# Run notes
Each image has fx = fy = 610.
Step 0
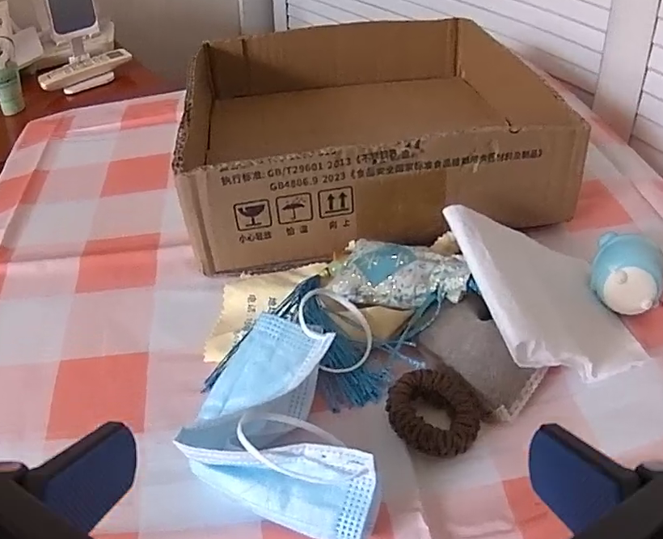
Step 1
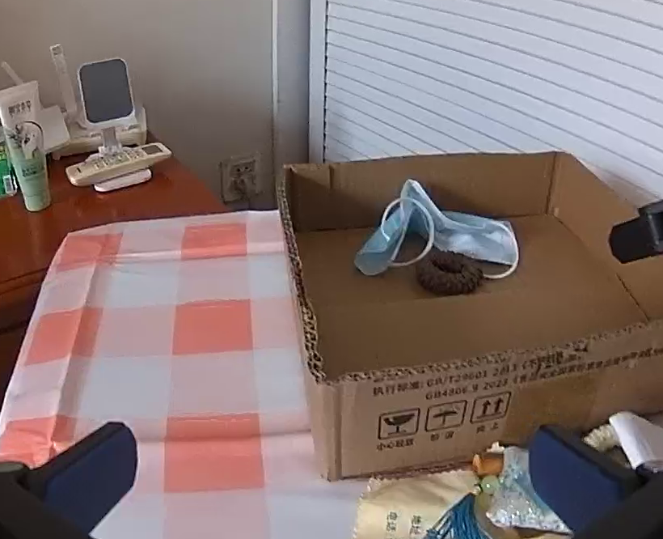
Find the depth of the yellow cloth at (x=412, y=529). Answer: 28cm.
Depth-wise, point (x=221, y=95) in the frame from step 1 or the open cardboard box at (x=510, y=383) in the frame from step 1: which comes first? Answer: The open cardboard box at (x=510, y=383) in the frame from step 1.
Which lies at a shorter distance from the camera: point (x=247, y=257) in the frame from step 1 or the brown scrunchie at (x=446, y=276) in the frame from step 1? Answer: The brown scrunchie at (x=446, y=276) in the frame from step 1.
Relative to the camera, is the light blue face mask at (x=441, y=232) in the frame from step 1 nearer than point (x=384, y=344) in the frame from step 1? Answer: No.
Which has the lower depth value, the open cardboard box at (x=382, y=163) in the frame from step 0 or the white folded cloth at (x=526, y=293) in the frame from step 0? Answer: The white folded cloth.
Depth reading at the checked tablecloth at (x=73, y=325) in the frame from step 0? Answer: 34cm.
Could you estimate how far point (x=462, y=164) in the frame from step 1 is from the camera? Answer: 49cm.
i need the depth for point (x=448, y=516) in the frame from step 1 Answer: 27cm.
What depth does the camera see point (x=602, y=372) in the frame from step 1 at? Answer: 29cm.
